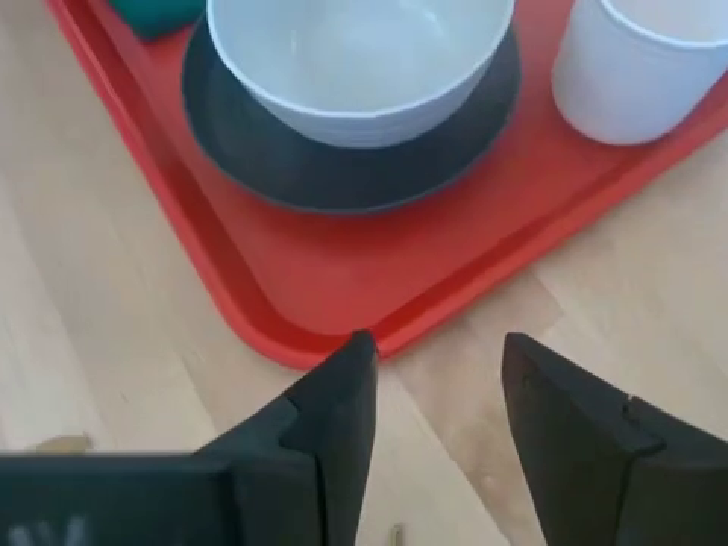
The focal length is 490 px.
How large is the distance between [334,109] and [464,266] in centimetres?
11.9

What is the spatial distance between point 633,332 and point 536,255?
7.1cm

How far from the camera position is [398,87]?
11.40 inches

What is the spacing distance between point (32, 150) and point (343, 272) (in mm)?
224

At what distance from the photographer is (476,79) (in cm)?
22.7

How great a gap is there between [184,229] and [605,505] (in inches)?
9.99

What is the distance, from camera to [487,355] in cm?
26.5

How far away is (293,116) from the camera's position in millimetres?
229

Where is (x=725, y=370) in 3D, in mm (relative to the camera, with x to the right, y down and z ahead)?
(195, 53, 251)

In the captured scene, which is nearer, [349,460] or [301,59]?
[349,460]

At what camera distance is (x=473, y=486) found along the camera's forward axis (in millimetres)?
247

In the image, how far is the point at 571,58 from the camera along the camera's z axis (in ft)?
0.85

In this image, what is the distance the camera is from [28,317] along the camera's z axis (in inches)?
11.58

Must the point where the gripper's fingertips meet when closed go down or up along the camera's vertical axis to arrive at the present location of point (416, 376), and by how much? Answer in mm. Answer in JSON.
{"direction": "down", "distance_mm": 38}

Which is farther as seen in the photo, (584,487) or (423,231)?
(423,231)

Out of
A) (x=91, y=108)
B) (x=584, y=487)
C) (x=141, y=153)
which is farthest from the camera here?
(x=91, y=108)

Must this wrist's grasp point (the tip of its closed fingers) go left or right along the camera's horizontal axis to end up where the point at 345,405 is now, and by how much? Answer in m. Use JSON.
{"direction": "left", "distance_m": 0.020}

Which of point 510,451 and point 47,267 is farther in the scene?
point 47,267

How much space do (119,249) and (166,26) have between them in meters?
0.16

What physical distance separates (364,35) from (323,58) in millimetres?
29

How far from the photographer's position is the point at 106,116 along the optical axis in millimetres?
335

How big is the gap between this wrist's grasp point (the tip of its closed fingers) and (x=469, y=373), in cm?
16.4

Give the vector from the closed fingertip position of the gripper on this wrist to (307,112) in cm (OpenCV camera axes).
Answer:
(-4.3, -8.9, 11.2)

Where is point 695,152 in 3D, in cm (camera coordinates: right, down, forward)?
(20.5, -7.4, 28.8)

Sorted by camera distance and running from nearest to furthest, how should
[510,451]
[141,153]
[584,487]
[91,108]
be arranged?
[584,487], [510,451], [141,153], [91,108]

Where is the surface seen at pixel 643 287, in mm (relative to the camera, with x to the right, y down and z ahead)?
(159, 8, 268)

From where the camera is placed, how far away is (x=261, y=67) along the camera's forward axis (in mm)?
275
